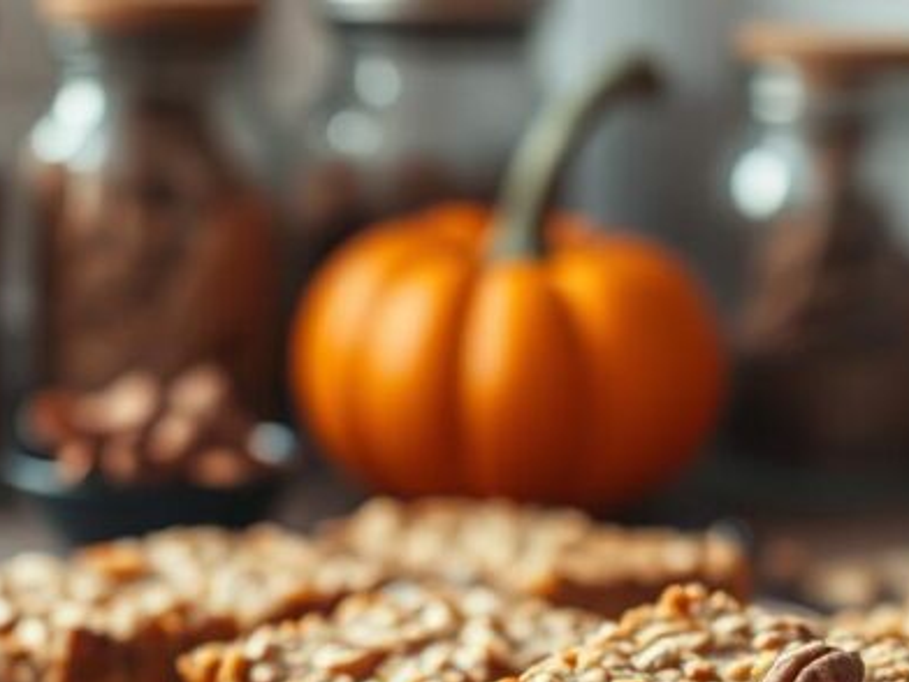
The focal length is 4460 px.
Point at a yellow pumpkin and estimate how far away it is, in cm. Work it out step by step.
Position in the image: (513, 346)
Edges: (295, 374), (713, 316)
Size in pixels = √((713 − 295)² + (374 − 316)²) = 422 px
Physical size ≈ 10.0 cm
Distance from the camera = focal length × physical size / size in pixels = 4460 × 10.0 / 422 = 105.7 cm
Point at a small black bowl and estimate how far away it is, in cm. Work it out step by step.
Position in the image: (151, 499)
Edges: (19, 492), (286, 483)
Size in pixels = √((286 − 19)² + (492 − 483)²) = 267 px
Physical size ≈ 6.0 cm
Distance from the camera = focal length × physical size / size in pixels = 4460 × 6.0 / 267 = 100.2 cm
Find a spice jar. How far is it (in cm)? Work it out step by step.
Position in the image: (835, 249)
Edges: (835, 33), (835, 467)
Size in pixels = 467 − 33 = 434 px
Physical size ≈ 10.7 cm
Distance from the camera = focal length × physical size / size in pixels = 4460 × 10.7 / 434 = 110.0 cm
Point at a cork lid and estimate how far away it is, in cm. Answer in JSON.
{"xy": [840, 52], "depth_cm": 107.9}
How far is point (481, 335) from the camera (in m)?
1.048
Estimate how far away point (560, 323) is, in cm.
104.7
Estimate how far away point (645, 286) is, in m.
1.059
